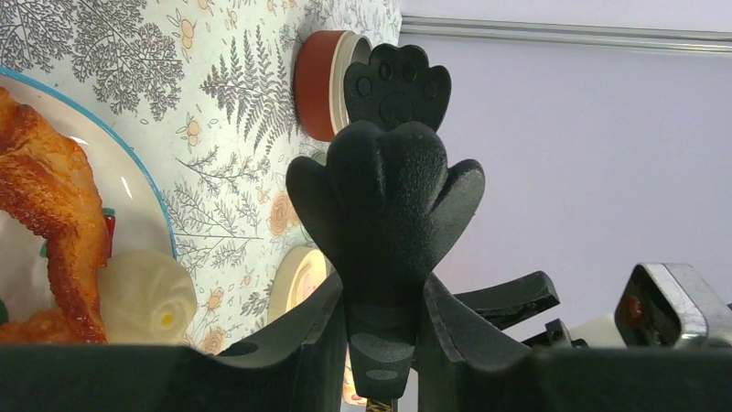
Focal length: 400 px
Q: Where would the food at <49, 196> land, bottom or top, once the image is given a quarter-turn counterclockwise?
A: Bottom
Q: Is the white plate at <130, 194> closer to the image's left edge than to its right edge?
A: Yes
